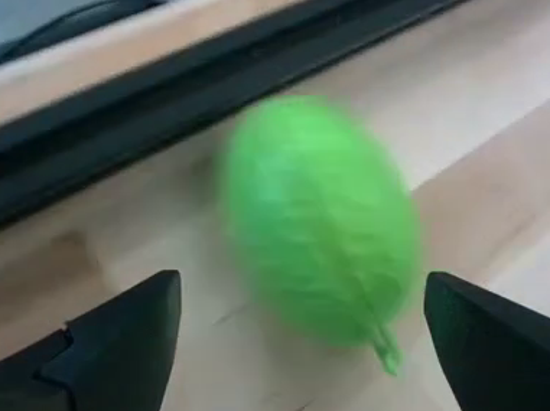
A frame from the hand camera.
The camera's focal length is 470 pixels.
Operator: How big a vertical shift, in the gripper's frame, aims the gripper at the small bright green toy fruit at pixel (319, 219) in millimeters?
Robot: 16 up
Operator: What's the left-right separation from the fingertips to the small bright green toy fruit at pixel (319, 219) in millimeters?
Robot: 3 right
